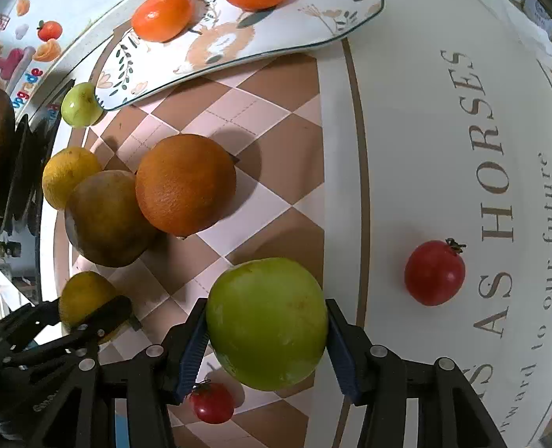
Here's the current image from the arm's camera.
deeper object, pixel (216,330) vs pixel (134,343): Pixel (134,343).
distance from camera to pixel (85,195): 10.8 centimeters.
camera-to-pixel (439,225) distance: 11.1 centimeters.
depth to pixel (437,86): 11.5 centimeters.
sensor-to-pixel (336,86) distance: 13.3 centimeters.
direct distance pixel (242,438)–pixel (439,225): 19.7 centimeters.
